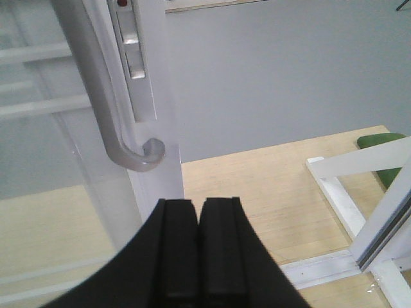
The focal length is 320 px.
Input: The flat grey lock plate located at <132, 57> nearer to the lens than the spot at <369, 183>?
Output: yes
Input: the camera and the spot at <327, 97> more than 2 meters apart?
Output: no
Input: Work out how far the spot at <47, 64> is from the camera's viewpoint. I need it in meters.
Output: About 0.302 meters.
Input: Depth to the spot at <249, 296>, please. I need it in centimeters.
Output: Its depth is about 7.0 centimeters.
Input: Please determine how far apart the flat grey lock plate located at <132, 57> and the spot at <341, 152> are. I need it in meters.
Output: About 1.266 meters, straight-line.
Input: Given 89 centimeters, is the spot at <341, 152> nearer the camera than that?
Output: no
